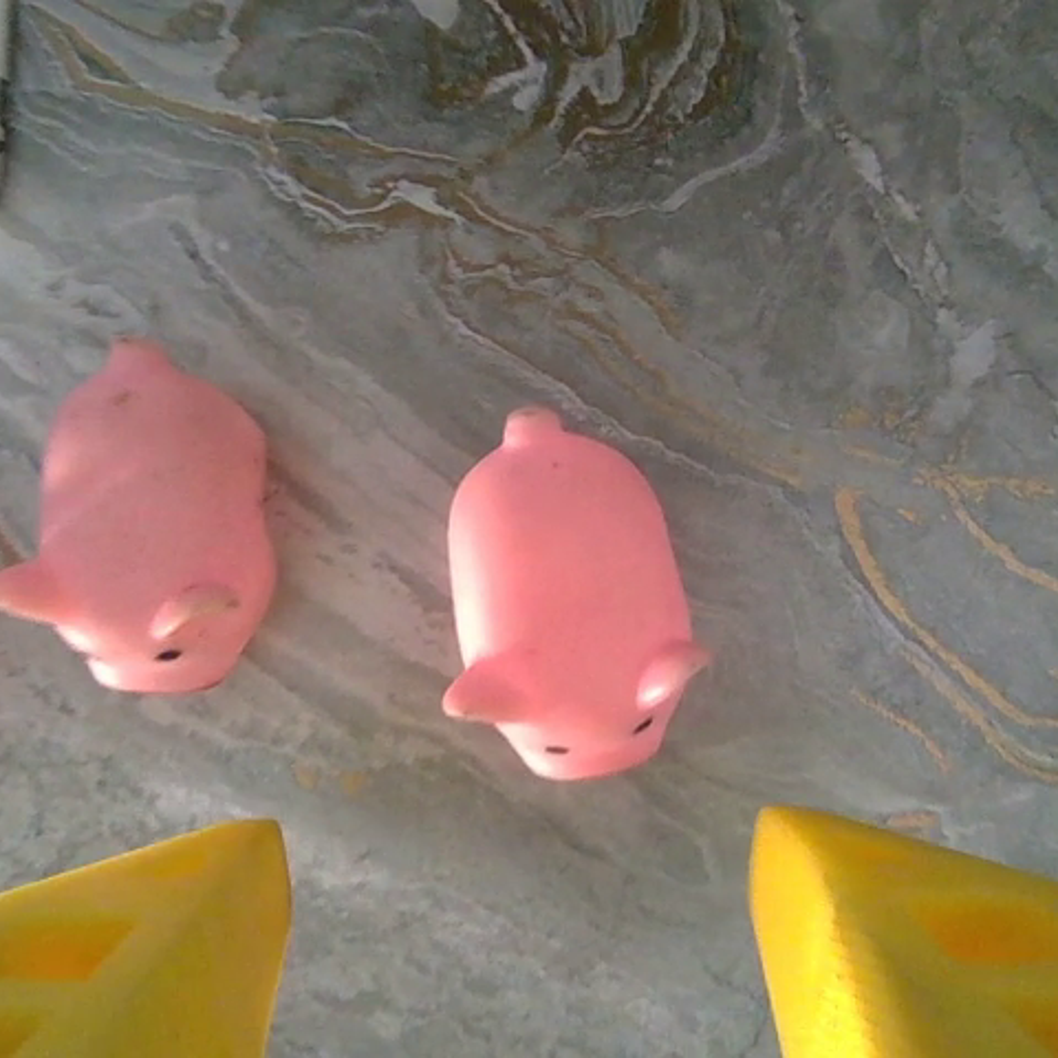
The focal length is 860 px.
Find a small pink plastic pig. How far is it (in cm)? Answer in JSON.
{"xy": [583, 655], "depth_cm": 10.5}
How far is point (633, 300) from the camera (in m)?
0.13
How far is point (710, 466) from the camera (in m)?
0.13
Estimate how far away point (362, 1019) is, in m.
0.13
